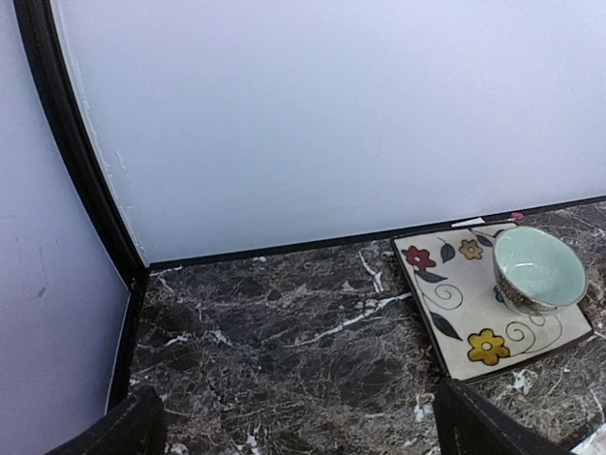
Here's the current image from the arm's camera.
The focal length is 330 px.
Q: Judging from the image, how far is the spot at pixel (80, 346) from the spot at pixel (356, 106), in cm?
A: 40.4 centimetres
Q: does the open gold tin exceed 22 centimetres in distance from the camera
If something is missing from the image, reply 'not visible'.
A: not visible
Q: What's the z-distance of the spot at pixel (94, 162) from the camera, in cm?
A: 33.5 centimetres
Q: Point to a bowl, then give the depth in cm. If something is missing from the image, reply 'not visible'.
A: (537, 270), 31.9 centimetres
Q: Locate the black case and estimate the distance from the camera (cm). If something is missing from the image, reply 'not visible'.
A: not visible
